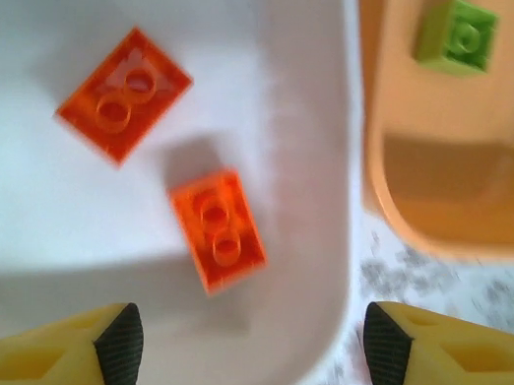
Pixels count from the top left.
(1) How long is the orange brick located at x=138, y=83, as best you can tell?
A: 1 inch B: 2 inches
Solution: B: 2 inches
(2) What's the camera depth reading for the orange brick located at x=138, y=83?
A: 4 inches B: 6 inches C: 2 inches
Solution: B: 6 inches
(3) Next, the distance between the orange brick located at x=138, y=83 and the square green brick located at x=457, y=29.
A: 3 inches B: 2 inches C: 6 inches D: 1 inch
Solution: C: 6 inches
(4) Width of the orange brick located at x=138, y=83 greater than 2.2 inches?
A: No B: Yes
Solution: A: No
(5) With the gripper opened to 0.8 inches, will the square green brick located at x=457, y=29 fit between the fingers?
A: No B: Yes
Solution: A: No
